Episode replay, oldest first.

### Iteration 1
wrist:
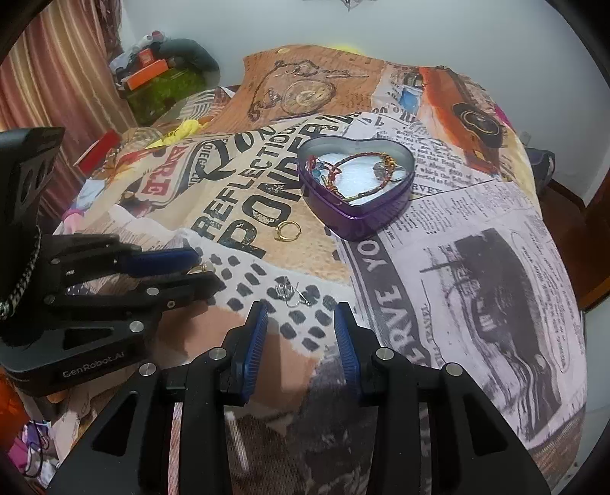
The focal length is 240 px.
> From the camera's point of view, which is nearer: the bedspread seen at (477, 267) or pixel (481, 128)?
The nearer to the camera, of the bedspread seen at (477, 267) and pixel (481, 128), is the bedspread seen at (477, 267).
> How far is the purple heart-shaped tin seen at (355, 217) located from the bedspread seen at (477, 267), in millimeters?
The segment joining the purple heart-shaped tin seen at (355, 217) and the bedspread seen at (477, 267) has a length of 101 millimeters.
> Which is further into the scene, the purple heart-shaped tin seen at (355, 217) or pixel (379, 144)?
From the camera's viewpoint, the farther of the purple heart-shaped tin seen at (355, 217) and pixel (379, 144) is pixel (379, 144).
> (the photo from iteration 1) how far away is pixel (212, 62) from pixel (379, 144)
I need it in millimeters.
The segment joining pixel (379, 144) and pixel (212, 62) has a length of 1680 millimeters.
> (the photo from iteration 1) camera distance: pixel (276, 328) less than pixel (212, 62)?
yep

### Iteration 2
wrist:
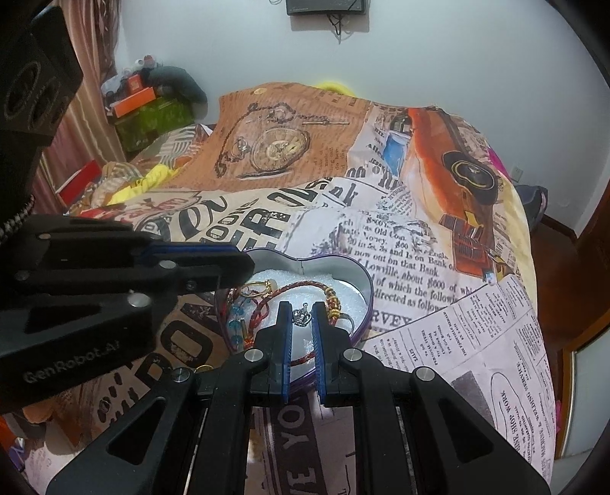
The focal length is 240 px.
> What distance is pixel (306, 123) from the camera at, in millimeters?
The camera is separated from pixel (306, 123) by 466 millimeters.
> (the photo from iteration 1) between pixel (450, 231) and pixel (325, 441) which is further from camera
Comparing pixel (325, 441) and pixel (450, 231), the more distant object is pixel (450, 231).
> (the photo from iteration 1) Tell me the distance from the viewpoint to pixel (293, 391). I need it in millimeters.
Along the camera's viewing axis, pixel (293, 391) is 100 millimeters out.
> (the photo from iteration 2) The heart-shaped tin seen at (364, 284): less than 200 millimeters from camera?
yep
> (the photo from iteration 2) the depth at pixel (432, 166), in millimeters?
The camera is separated from pixel (432, 166) by 415 millimeters.
